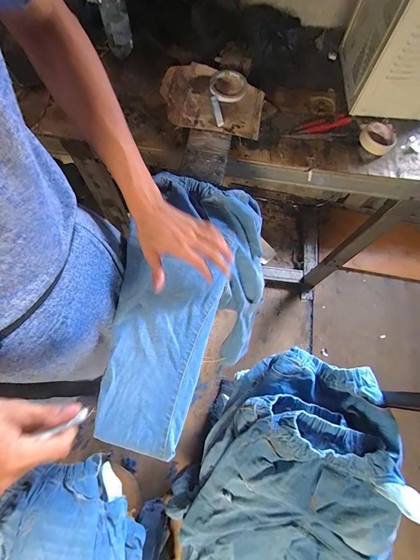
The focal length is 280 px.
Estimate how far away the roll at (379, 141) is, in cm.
64.4
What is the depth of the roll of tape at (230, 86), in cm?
63.0
